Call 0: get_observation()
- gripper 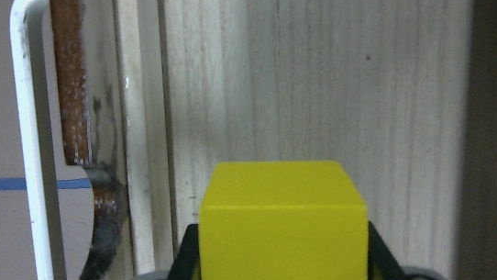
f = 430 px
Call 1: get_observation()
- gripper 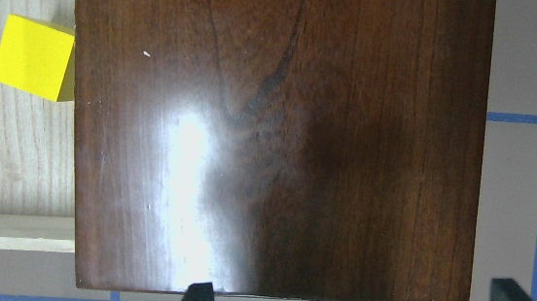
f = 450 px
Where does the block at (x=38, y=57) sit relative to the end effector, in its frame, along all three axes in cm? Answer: left by 21.0 / up by 8.9 / forward by 16.9
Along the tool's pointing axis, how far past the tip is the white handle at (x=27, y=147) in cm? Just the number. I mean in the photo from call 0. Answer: 2.0
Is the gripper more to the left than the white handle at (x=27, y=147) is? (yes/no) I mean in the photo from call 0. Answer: No.
